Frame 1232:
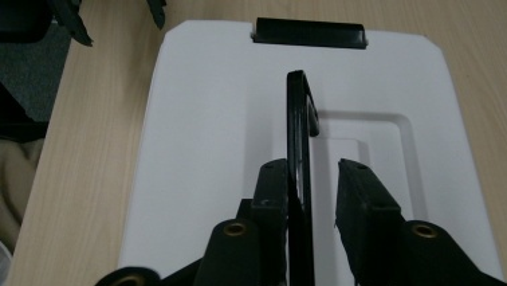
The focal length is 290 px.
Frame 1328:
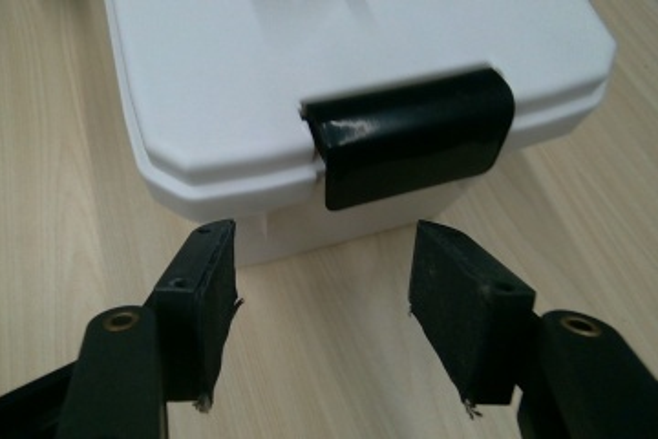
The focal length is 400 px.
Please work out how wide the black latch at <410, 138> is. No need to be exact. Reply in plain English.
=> Just about 4 cm.
